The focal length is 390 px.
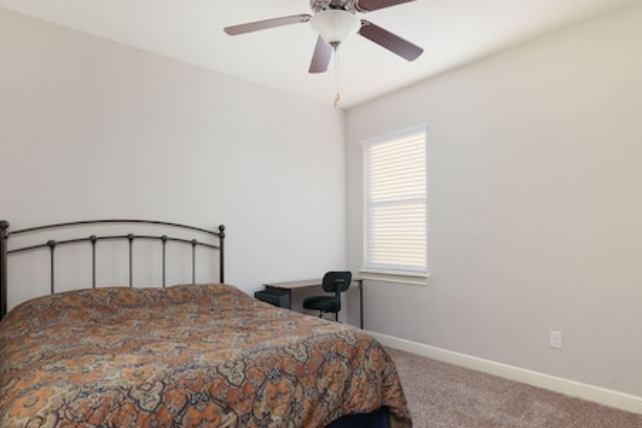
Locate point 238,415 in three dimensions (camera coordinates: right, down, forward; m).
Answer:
(-0.30, 0.76, 1.46)

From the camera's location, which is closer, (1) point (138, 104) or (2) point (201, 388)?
(2) point (201, 388)

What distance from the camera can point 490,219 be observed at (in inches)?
124

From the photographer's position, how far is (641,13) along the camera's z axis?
2.37 m

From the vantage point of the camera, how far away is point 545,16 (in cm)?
263

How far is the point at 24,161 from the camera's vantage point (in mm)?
2911

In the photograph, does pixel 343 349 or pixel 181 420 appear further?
pixel 343 349

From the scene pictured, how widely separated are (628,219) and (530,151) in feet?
2.77

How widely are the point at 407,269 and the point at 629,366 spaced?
1989 millimetres

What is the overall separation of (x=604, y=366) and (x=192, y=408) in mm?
2604

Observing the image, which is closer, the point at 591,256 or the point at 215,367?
the point at 215,367

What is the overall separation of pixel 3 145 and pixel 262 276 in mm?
2138

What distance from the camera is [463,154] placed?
339cm

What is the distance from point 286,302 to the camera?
11.9ft

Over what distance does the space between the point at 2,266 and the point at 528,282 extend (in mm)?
3677

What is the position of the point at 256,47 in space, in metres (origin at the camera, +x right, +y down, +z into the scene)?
(-0.49, -1.30, 3.26)

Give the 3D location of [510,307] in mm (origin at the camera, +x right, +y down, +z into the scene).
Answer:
(1530, 759, 2973)

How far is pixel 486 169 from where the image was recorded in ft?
10.5

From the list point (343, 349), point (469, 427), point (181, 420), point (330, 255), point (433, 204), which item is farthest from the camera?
point (330, 255)

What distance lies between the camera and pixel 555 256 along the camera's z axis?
2.71 metres

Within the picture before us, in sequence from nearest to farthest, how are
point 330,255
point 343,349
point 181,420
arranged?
point 181,420 → point 343,349 → point 330,255

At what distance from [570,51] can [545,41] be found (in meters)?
0.22

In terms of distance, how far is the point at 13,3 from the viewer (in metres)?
2.87
